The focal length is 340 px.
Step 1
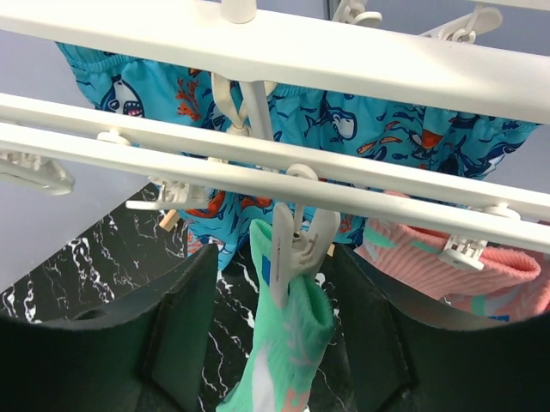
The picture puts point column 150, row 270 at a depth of 61.4 centimeters.
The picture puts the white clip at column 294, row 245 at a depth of 13.1 centimeters.
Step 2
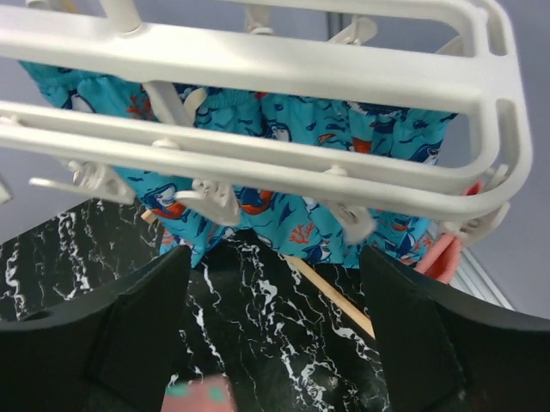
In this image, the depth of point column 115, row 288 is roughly 9.5 centimeters.
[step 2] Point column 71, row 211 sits 71.5 centimeters from the camera.
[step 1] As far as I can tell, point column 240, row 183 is 11.0 centimeters from the camera.
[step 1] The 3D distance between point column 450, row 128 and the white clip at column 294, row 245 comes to 21.3 centimeters.
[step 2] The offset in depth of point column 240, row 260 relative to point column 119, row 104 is 30.1 centimeters.
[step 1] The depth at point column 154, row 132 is 11.5 centimeters.
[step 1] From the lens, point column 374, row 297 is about 8.8 centimeters away.
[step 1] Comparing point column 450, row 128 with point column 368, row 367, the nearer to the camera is point column 368, row 367.
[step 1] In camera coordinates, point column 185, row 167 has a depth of 10.9 centimeters.
